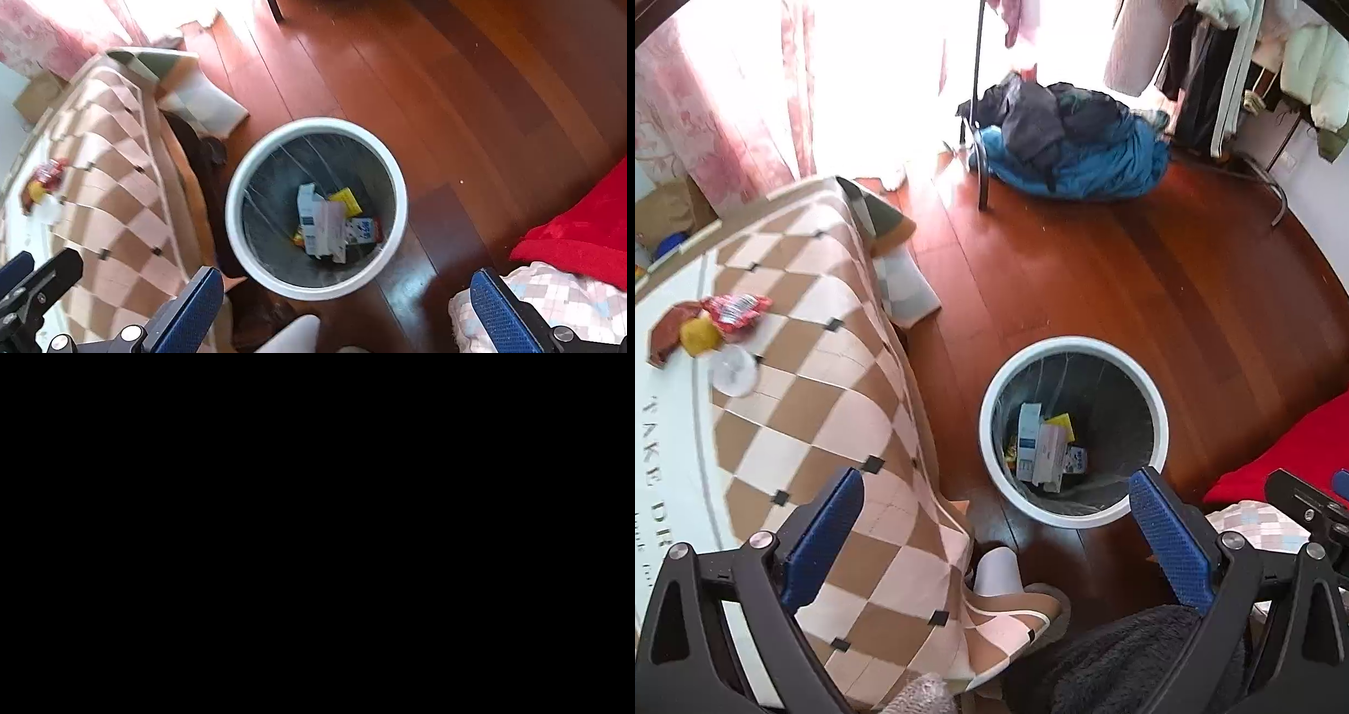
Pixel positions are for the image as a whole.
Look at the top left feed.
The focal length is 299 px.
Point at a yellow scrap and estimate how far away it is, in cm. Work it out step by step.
Pixel: (347, 199)
Opposite edges: (337, 191), (352, 217)
Apparent span = √((352 - 337)² + (217 - 191)²) = 30 px
True span ≈ 5.7 cm
Distance = focal length × true span / apparent span = 299 × 5.7 / 30 = 56.8 cm
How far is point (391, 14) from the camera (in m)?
0.799
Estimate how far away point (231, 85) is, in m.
0.817
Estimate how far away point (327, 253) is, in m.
0.519
